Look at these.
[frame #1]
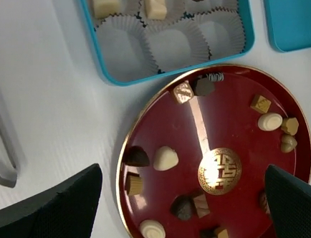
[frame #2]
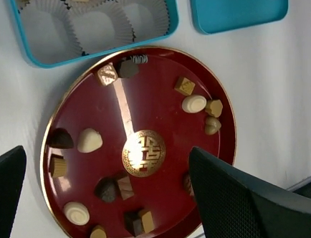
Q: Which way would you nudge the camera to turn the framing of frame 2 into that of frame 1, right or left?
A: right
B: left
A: B
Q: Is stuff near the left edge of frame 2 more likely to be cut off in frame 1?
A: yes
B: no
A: B
